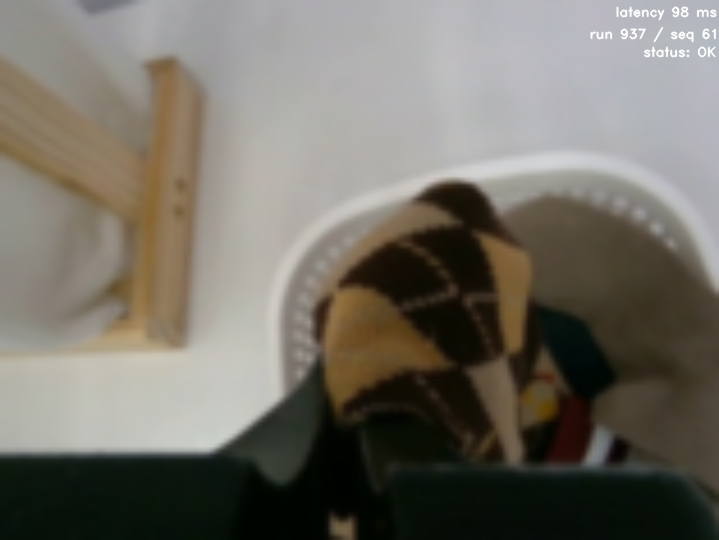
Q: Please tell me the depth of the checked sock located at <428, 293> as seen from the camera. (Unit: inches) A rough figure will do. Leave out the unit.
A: 5
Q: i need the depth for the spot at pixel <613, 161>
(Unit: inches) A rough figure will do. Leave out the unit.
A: 11
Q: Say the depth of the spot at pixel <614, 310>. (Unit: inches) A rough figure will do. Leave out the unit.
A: 11
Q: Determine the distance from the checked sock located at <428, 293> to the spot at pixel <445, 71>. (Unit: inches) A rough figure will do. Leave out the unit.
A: 14
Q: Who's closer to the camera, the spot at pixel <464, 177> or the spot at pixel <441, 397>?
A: spot at pixel <441, 397>
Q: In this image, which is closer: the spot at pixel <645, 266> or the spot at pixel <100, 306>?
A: spot at pixel <645, 266>
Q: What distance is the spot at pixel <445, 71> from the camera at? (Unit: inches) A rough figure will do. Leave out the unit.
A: 17
